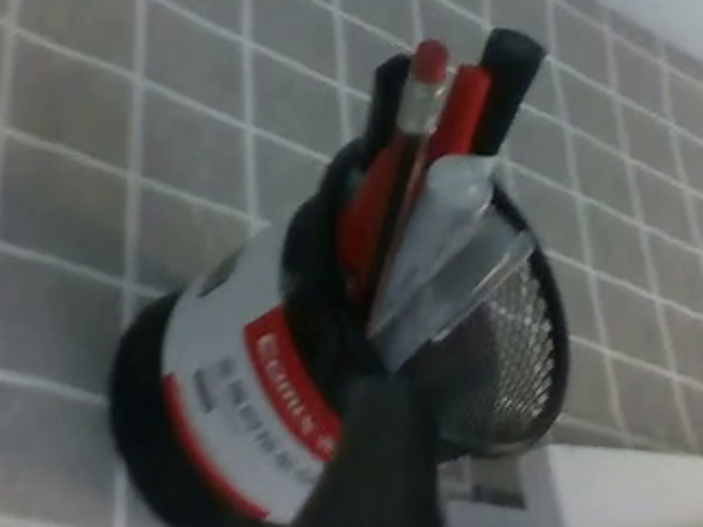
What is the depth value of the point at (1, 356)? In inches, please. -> Maybe 14.3 inches.
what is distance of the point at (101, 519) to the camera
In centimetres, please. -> About 36.2 centimetres from the camera.
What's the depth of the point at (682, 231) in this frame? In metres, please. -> The depth is 0.652 metres.
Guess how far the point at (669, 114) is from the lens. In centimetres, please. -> 69.8 centimetres or so.
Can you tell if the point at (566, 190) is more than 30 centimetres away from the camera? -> yes
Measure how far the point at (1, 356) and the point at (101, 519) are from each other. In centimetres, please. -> I get 5.2 centimetres.
